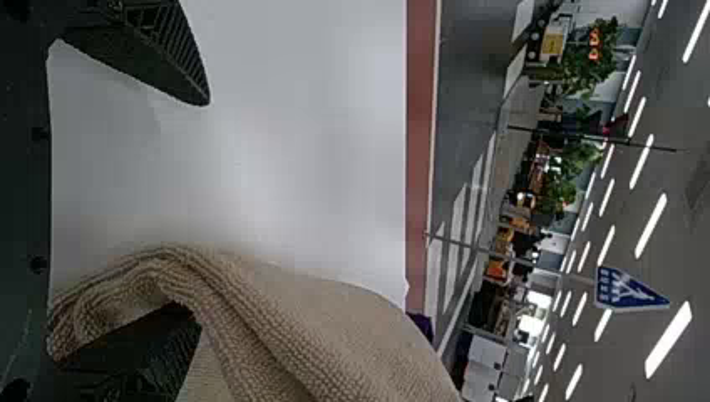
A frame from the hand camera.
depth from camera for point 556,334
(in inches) 322.8
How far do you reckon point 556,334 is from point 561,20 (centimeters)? 694.9
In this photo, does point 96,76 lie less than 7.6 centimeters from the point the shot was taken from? no
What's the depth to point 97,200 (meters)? 0.161
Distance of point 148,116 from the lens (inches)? 6.8
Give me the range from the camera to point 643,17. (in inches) 350.0
